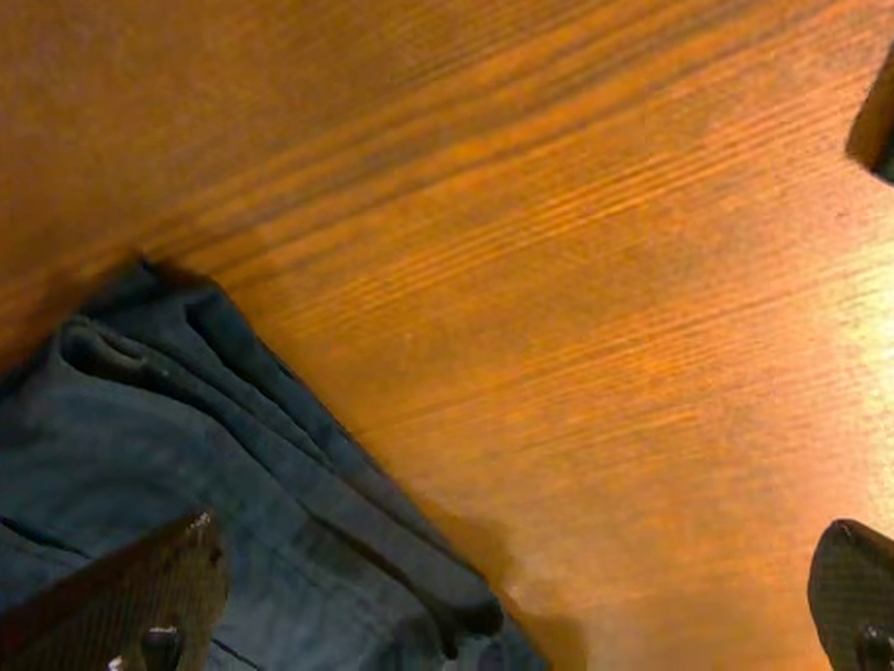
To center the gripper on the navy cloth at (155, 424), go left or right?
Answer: left
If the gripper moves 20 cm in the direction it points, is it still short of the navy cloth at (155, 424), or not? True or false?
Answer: False.
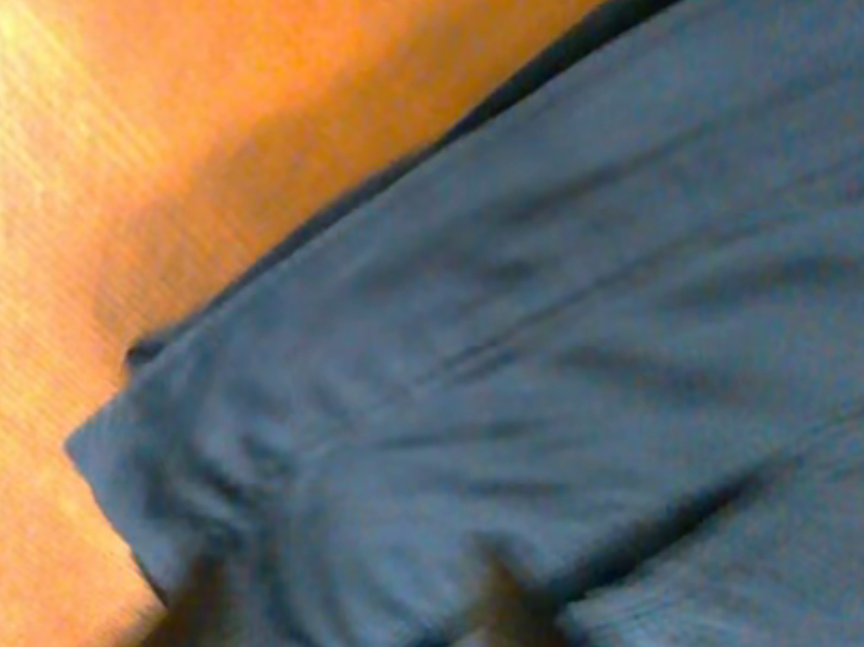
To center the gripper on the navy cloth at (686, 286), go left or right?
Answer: right
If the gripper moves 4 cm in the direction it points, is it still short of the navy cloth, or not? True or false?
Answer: True.
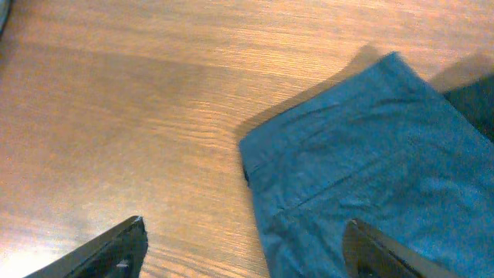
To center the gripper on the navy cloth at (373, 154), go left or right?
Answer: right
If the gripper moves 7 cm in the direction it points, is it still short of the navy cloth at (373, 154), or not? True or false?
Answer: True.
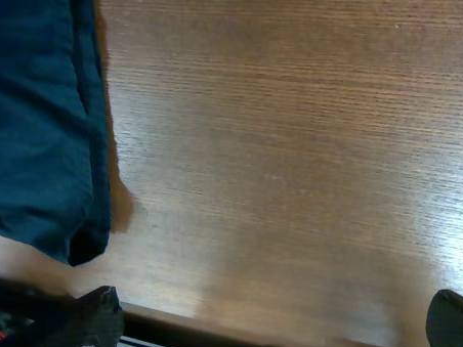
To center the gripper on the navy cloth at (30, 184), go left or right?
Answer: left
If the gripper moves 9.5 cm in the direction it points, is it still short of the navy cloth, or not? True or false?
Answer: True.
